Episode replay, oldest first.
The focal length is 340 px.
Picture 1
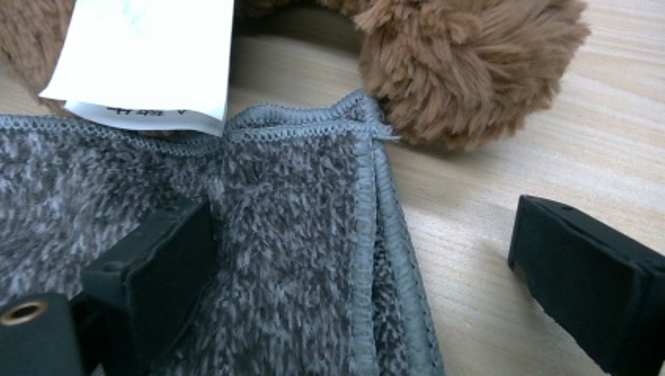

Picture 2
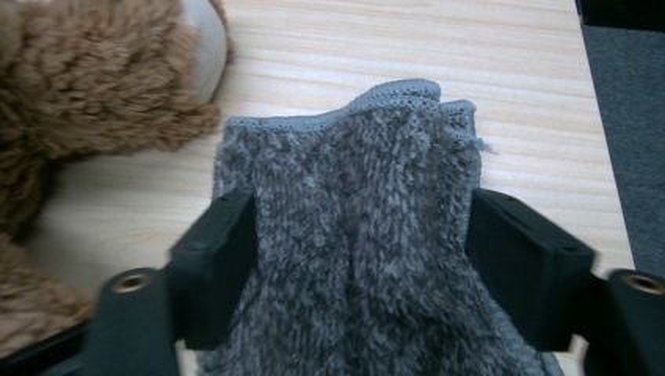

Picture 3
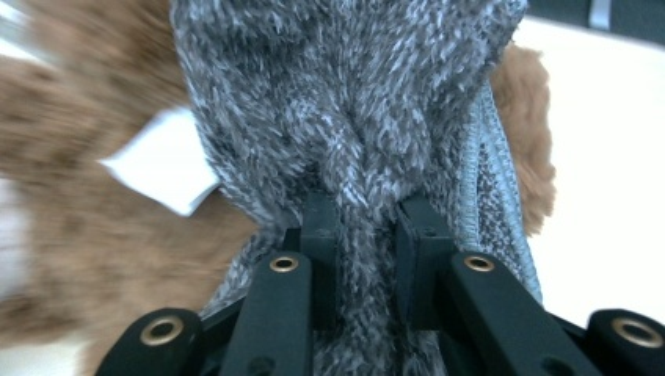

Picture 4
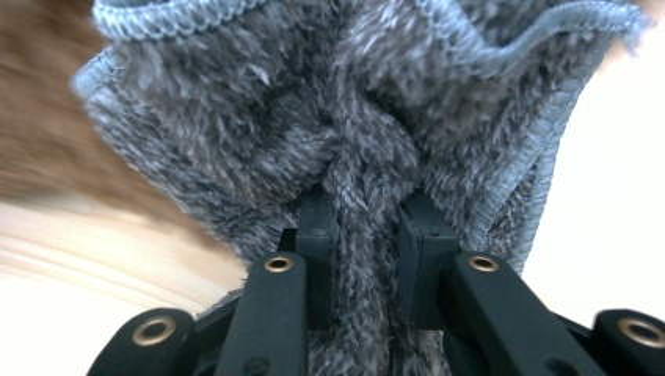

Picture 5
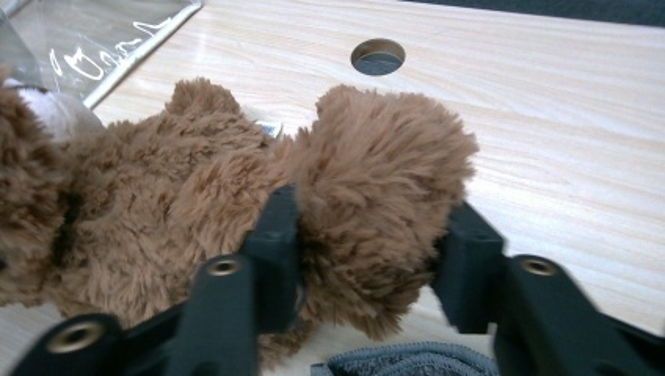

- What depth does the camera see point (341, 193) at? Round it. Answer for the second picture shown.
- about 12 centimeters
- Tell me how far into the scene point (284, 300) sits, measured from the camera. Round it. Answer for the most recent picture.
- about 8 centimeters
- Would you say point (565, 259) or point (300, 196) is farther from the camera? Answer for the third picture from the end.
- point (565, 259)
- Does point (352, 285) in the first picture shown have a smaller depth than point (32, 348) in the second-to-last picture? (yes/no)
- yes
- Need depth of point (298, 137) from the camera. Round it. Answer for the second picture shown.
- about 15 centimeters
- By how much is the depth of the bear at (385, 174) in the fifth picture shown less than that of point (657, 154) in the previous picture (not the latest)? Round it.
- 12 centimeters
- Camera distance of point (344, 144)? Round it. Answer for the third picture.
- about 9 centimeters
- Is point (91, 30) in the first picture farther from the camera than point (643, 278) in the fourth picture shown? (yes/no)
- no
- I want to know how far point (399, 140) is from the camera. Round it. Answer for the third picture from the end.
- about 9 centimeters
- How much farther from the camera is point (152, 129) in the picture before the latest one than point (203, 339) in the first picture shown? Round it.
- 2 centimeters
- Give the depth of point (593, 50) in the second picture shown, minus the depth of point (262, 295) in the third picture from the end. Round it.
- 98 centimeters
